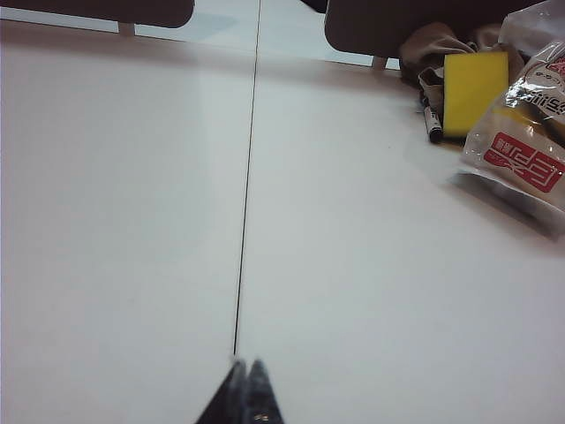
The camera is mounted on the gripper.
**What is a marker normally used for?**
A marker is normally used for writing or drawing.

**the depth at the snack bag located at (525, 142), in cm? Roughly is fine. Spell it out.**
Thirty-six centimetres

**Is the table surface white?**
Yes, the table surface is white.

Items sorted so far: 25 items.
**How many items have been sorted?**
25 items have been sorted so far.

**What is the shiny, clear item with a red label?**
It is a plastic snack bag.

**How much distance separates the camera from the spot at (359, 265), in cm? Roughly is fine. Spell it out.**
Twenty-nine centimetres

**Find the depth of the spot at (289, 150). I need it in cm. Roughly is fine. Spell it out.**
Forty-one centimetres

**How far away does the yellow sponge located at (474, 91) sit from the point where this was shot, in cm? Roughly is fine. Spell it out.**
Forty-seven centimetres

